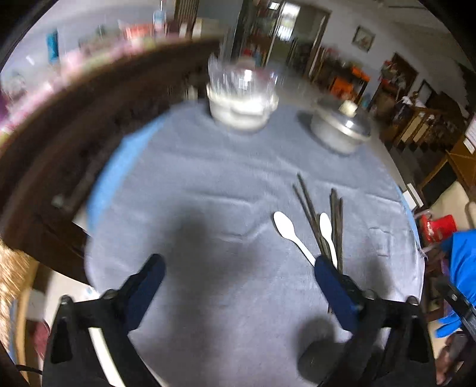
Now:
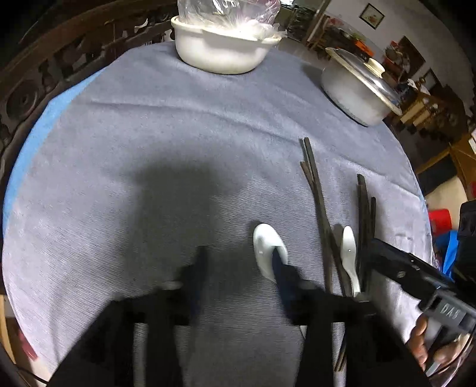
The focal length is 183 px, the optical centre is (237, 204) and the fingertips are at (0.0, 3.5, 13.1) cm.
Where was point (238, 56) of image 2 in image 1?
[252, 121]
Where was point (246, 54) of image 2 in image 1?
[257, 119]
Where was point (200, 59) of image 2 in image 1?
[229, 124]
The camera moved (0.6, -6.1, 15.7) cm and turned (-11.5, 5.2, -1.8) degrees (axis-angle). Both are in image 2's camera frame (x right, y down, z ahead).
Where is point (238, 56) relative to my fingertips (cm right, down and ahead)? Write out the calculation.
Match in image 1: (252, 121)
Lens distortion: too large to triangulate
Depth by eye ≈ 20.0 cm
Right of the camera ≈ 0.1 cm
Down from the camera ≈ -21.4 cm
From the fingertips = (right, down, depth) - fingertips = (0.1, -21.4, 20.0) - (0.0, 3.5, 13.1) = (0.1, -24.9, 6.9) cm
Would closing now pinch that exact spot? no
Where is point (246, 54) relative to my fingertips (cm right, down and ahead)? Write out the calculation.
Match in image 1: (257, 119)
Lens distortion: too large to triangulate
Depth by eye ≈ 20.0 cm
Right of the camera ≈ 1.2 cm
Down from the camera ≈ -21.8 cm
From the fingertips = (right, down, depth) - fingertips = (1.2, -21.8, 20.0) - (0.0, 3.5, 13.1) = (1.2, -25.3, 6.9) cm
Would closing now pinch that exact spot? no
